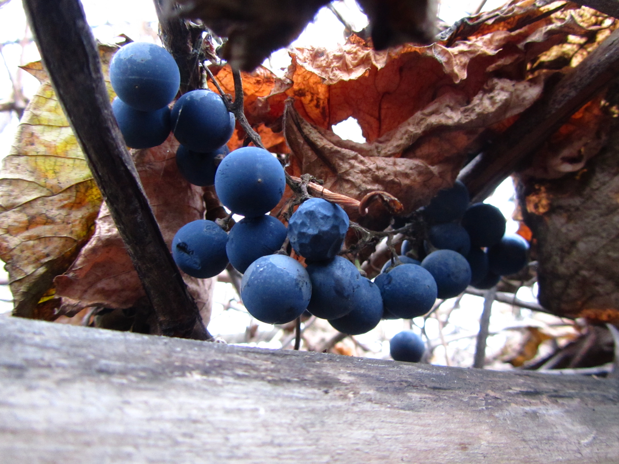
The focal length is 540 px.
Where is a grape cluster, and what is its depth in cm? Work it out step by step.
Location: (331, 270)
Opposite edges: (178, 236), (517, 270)
Span in pixels = sqrt((517 - 178)**2 + (270 - 236)**2) = 341 px
Actual span ~ 5.6 cm
Depth = focal length * actual span / span in pixels = 540 * 5.6 / 341 = 8.9 cm
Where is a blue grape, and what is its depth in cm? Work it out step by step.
Location: (275, 289)
Opposite edges: (241, 283), (311, 295)
Span in pixels = sqrt((311 - 241)**2 + (295 - 283)**2) = 71 px
Actual span ~ 1.0 cm
Depth = focal length * actual span / span in pixels = 540 * 1.0 / 71 = 7.6 cm
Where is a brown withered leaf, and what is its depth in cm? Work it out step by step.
Location: (407, 145)
Opposite edges: (292, 173), (537, 97)
Span in pixels = sqrt((537 - 292)**2 + (173 - 97)**2) = 257 px
Actual span ~ 5.3 cm
Depth = focal length * actual span / span in pixels = 540 * 5.3 / 257 = 11.1 cm
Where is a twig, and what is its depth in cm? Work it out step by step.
Location: (484, 329)
Opposite edges: (477, 367), (492, 287)
Span in pixels = sqrt((492 - 477)**2 + (367 - 287)**2) = 81 px
Actual span ~ 2.5 cm
Depth = focal length * actual span / span in pixels = 540 * 2.5 / 81 = 16.7 cm
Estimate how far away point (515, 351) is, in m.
0.188
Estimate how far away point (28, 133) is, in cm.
10.2
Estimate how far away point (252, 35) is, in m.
0.056
